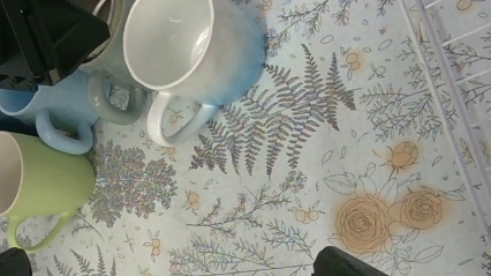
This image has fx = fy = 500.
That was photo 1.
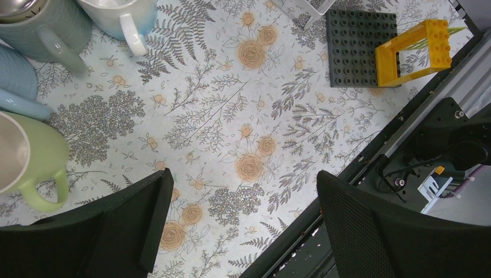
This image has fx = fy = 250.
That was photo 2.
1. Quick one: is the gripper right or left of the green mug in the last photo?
right
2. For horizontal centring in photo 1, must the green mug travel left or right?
right
